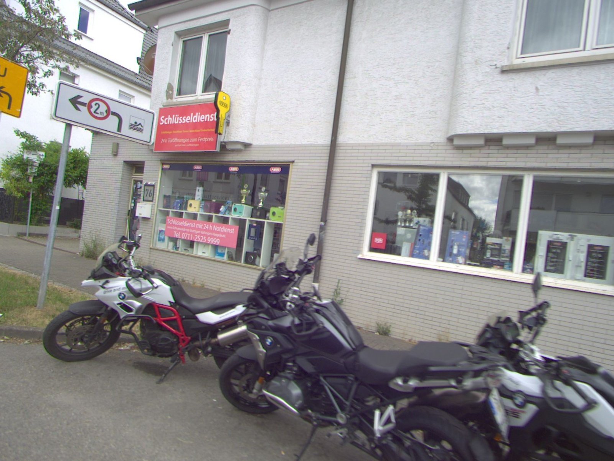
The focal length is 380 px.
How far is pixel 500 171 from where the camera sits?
212 inches

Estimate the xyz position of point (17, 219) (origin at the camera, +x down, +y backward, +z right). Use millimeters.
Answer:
(-413, -15225, -11272)

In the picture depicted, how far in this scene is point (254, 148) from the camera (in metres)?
7.76

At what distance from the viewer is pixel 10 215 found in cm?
1491

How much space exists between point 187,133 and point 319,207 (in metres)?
3.62

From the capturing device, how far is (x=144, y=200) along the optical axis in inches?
374

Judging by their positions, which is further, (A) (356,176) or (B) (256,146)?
(B) (256,146)

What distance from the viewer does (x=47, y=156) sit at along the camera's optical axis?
1437 centimetres

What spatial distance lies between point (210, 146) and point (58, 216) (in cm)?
1209

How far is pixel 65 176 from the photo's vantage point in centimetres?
1407

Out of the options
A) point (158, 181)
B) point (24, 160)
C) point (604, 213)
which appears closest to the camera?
point (604, 213)

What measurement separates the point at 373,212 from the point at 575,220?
179 inches

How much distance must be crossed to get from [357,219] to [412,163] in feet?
4.06

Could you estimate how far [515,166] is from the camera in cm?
519

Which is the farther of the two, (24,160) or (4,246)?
(24,160)

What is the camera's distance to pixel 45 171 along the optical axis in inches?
549

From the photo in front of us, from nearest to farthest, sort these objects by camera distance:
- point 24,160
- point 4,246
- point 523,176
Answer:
point 523,176
point 4,246
point 24,160

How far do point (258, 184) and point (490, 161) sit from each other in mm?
8194

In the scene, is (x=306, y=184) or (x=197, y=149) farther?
(x=197, y=149)

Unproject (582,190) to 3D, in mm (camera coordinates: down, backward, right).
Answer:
(-753, -7251, 5408)

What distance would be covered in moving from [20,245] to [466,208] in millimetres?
12795

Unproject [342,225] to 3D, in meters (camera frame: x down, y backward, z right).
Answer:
(-0.09, -6.55, 0.63)

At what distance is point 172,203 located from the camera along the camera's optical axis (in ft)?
32.6
